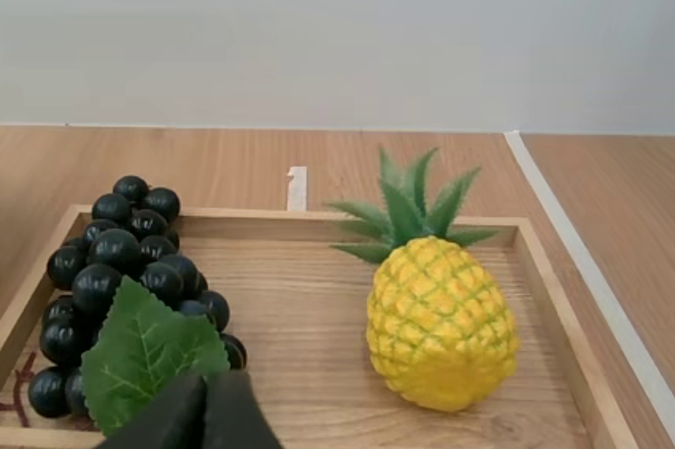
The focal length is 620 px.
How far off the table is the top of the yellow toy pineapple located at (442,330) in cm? 6.9 cm
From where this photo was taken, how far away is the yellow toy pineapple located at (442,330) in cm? 22.1 cm
